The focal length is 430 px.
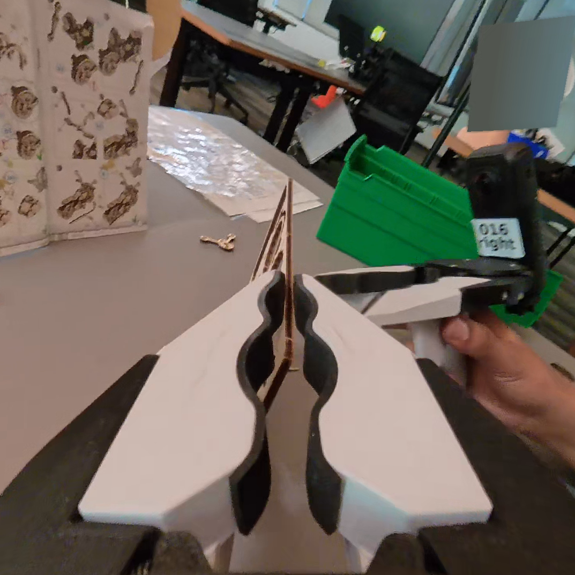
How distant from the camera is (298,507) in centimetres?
23.1

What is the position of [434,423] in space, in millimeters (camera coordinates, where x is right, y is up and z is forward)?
(27, -25, 77)

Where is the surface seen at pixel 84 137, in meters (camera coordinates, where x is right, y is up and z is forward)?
(-0.148, 0.107, 0.327)

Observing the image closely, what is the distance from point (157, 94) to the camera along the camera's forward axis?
312.3 centimetres

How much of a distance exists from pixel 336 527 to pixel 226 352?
0.042m

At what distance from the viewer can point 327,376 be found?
0.099 metres

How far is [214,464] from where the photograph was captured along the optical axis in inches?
2.74

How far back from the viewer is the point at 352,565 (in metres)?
0.209

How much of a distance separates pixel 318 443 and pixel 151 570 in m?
0.032

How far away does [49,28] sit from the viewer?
286 mm

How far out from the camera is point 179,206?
46.4 centimetres

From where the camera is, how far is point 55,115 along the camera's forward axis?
0.306 metres

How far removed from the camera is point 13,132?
0.282m

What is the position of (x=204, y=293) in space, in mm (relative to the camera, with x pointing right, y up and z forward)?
(-68, -7, 357)
